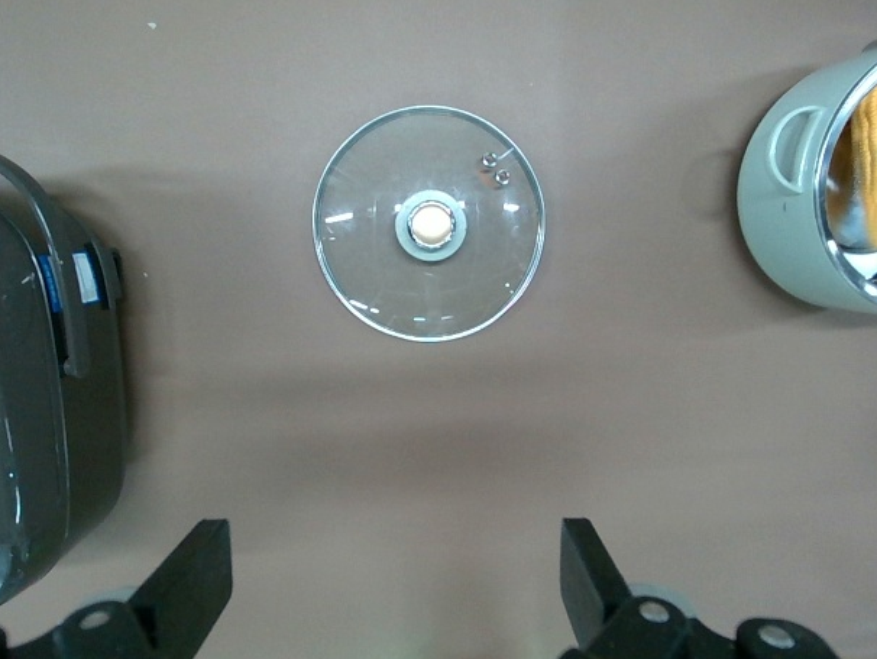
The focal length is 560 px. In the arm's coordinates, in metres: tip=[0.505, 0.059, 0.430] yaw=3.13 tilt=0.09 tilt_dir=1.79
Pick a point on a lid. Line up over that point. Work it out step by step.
Lid: at (429, 225)
Going straight down, the gripper lands at: (414, 305)
Error right in the image ≈ 0.017 m
Error up in the image ≈ 0.083 m
Image right, in the arm's axes = (cos(yaw), sin(yaw)) = (cos(3.13), sin(3.13)) = (-1.000, 0.012)
Image up, in the arm's axes = (-sin(yaw), cos(yaw)) = (-0.012, -1.000)
Move = error right · image right + error up · image up = 0.017 · (-1.000, 0.012) + 0.083 · (-0.012, -1.000) = (-0.018, -0.083) m
New position = tip + move = (0.505, 0.059) + (-0.018, -0.083) = (0.487, -0.024) m
Length of the move = √((-0.018)² + (-0.083)²) = 0.085 m
Already lined up (within 0.02 m)? 0.085 ≥ 0.02, so no
